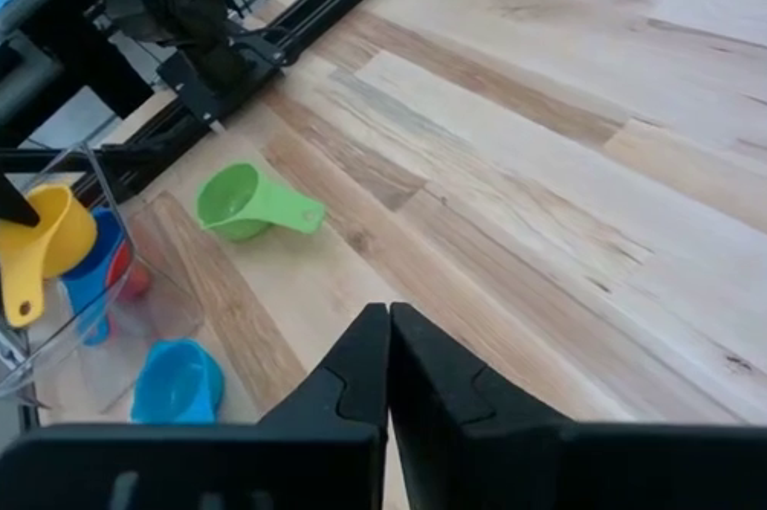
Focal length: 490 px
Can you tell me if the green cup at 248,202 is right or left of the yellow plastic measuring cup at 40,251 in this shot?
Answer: right
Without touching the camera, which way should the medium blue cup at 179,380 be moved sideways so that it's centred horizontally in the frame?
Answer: right
